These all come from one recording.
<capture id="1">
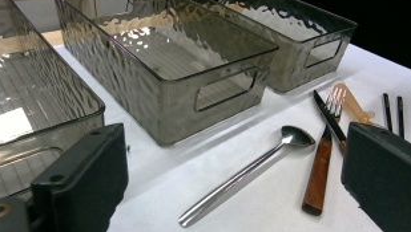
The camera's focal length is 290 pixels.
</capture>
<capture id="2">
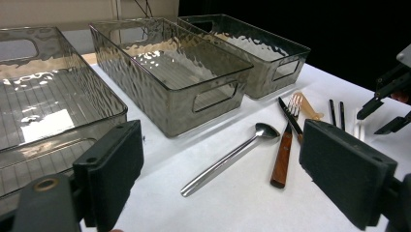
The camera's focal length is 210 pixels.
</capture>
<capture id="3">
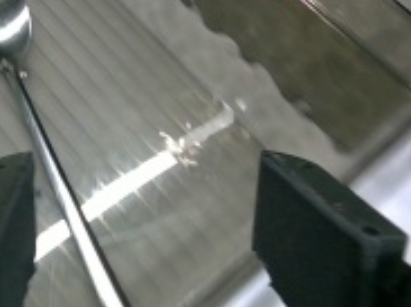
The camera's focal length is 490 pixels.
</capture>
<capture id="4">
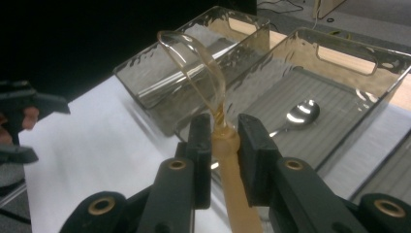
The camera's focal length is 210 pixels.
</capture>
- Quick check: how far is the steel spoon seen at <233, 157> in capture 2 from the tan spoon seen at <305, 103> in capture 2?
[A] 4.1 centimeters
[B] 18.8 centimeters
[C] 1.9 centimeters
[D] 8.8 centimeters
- [B]
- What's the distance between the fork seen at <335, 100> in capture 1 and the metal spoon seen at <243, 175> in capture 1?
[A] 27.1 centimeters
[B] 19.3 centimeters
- [B]
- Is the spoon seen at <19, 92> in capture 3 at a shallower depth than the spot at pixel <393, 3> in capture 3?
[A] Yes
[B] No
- [A]
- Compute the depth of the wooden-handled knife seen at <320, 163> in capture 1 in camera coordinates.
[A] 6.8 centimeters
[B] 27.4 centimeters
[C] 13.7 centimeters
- [B]
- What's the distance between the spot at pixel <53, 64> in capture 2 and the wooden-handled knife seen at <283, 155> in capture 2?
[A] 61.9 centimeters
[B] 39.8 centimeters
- [B]
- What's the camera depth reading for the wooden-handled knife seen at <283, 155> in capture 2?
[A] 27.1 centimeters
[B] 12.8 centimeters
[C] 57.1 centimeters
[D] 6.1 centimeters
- [A]
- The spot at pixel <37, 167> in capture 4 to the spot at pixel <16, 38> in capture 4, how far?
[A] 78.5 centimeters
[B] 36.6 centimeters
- [B]
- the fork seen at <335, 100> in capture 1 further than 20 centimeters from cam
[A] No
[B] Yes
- [B]
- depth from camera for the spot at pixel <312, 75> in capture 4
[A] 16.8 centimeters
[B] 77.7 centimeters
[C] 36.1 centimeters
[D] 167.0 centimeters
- [C]
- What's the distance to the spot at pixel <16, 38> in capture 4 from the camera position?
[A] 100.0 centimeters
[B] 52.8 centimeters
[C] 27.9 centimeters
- [B]
